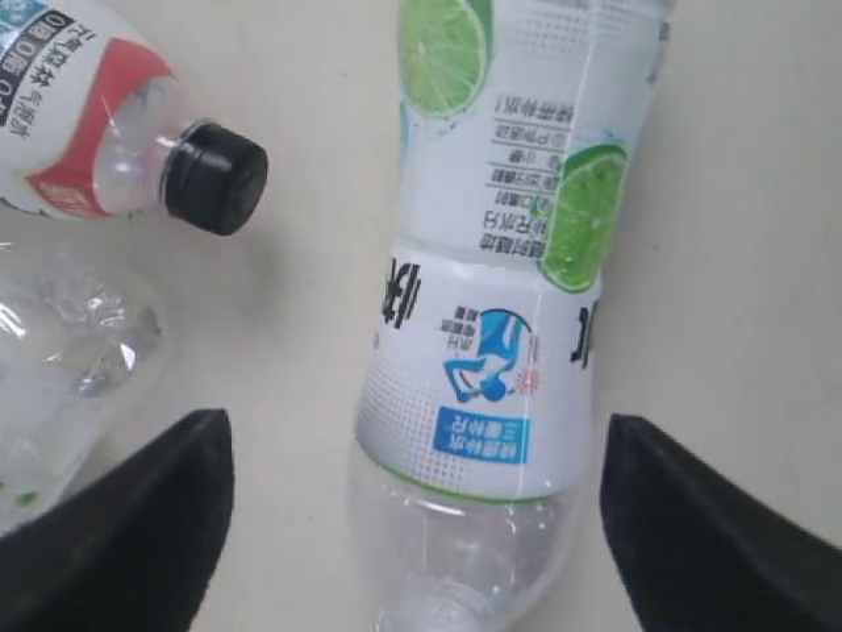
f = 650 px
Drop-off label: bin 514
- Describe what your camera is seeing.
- Several plastic drink bottles lie on a pale surface, with two dark, blurry gripper fingers reaching in from the lower left and lower right.
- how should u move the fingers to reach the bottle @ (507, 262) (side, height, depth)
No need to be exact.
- right: 2cm; up: 2cm; forward: 5cm
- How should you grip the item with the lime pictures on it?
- Close gently around its labelled middle so the thin plastic isn't crushed.
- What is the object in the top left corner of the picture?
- A drink bottle with a black cap
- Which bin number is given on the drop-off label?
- The drop-off label gives bin 514.
